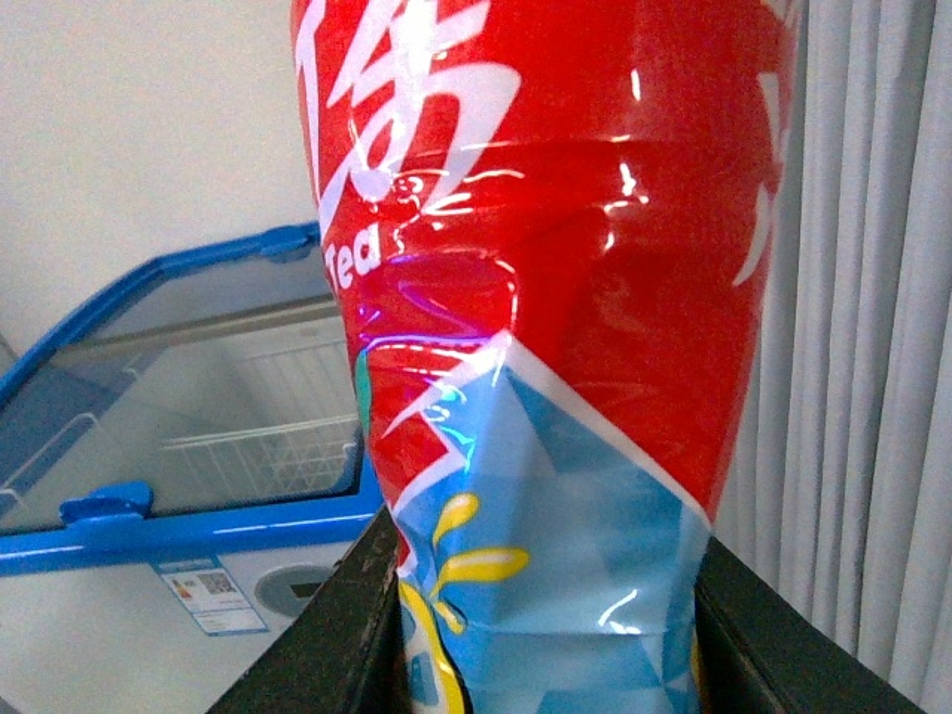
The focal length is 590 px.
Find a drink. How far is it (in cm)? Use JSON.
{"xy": [551, 298], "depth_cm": 6.0}
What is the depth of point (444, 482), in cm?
6.4
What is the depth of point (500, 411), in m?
0.061
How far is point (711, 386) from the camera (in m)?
0.065
